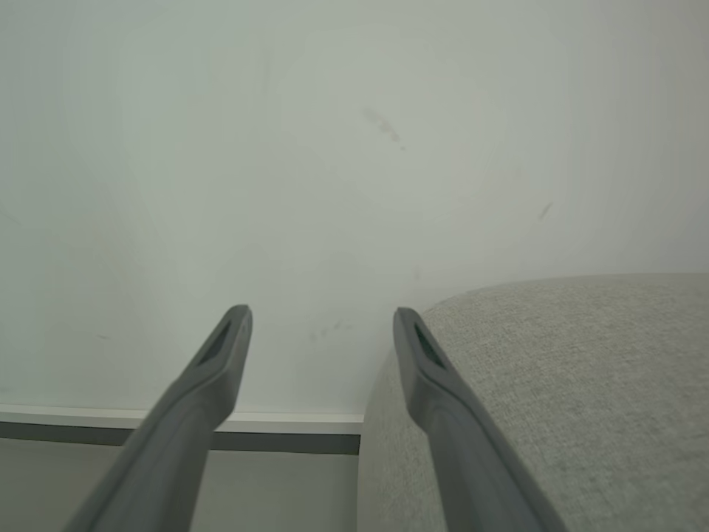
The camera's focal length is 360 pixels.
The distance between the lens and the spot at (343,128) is 33.8cm.
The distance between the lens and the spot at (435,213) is 37.0cm.
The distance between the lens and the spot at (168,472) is 5.8cm.
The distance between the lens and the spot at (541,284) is 23.7cm.
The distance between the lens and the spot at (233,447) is 49.4cm.
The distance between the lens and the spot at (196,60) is 31.5cm.
